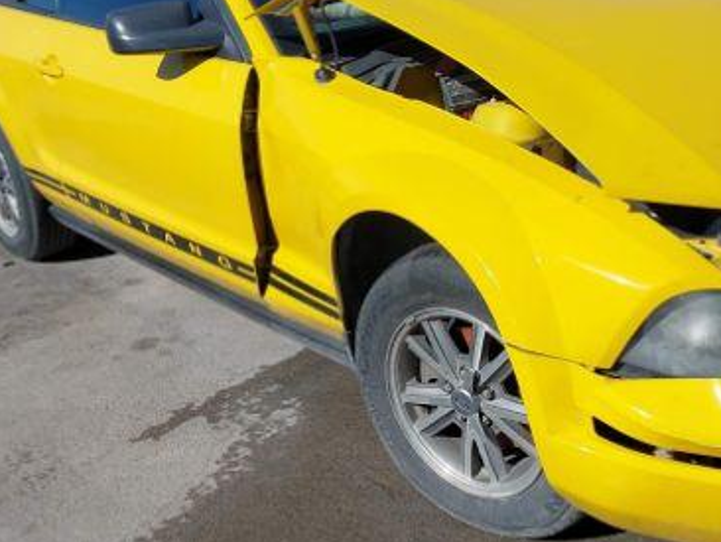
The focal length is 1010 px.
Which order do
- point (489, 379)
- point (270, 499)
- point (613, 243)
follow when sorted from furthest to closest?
point (270, 499) > point (489, 379) > point (613, 243)

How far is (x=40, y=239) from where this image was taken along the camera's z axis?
4671mm

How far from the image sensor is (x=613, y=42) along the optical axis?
2.47 metres

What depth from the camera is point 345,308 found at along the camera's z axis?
9.34 feet

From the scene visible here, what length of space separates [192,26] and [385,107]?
85cm

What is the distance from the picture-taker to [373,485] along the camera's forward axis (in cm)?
289

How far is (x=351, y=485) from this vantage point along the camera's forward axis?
2.91m

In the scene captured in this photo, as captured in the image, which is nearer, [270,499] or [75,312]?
[270,499]

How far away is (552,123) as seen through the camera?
7.28 ft

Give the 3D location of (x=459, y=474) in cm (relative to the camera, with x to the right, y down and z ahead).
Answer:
(26, 53, 264)

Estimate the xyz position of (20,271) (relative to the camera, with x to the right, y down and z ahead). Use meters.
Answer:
(-1.54, 0.00, 4.83)

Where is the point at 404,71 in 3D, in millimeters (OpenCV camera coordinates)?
(125, -560, 2842)

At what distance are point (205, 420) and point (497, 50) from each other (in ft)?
5.30

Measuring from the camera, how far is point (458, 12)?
8.43ft

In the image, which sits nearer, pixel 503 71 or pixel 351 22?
pixel 503 71

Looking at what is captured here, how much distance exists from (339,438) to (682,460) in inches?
53.7

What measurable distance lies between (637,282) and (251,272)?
1.48 metres

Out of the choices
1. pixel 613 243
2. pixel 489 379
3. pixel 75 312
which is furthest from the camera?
pixel 75 312

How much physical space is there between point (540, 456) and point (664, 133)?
76 cm

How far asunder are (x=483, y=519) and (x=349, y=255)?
777 millimetres

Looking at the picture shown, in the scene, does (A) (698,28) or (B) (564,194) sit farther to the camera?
(A) (698,28)

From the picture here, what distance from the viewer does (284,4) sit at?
293cm

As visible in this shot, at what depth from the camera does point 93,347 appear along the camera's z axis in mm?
3979
